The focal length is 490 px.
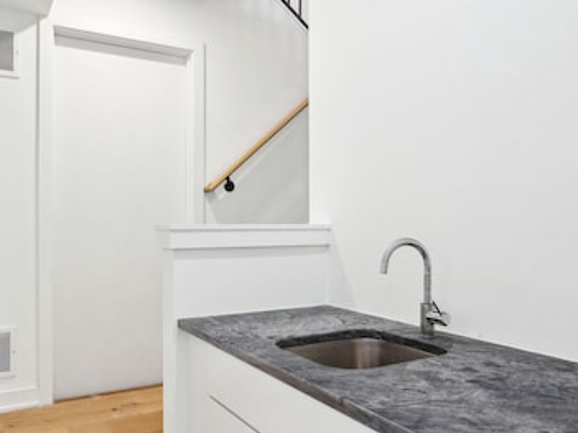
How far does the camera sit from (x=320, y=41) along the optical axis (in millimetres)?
2042

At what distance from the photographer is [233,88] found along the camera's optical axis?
9.70 feet

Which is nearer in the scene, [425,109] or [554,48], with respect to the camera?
[554,48]

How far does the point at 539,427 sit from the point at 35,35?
8.53ft

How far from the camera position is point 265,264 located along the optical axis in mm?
1807

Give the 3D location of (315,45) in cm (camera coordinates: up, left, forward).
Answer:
(72, -10, 207)

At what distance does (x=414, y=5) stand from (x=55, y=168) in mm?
1873

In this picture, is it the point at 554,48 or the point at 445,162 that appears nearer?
the point at 554,48

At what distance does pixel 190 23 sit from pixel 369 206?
5.68 ft

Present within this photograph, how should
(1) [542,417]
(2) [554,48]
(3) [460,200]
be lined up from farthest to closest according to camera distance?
(3) [460,200] → (2) [554,48] → (1) [542,417]

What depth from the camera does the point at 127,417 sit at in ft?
7.16

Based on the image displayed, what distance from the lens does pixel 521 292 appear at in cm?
132

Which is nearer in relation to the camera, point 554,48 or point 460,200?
point 554,48

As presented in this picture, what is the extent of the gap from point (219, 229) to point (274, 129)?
1482 mm

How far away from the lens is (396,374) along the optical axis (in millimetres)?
1088

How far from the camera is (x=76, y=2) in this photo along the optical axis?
246 cm

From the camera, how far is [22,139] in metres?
2.31

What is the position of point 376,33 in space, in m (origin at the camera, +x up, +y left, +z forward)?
(0.65, -0.30, 1.77)

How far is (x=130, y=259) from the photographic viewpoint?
8.68 ft

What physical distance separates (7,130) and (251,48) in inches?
59.4

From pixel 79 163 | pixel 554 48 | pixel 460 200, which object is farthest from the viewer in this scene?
pixel 79 163

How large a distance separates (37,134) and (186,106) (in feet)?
2.80

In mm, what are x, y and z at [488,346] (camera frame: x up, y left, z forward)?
(-349, -523, 1348)
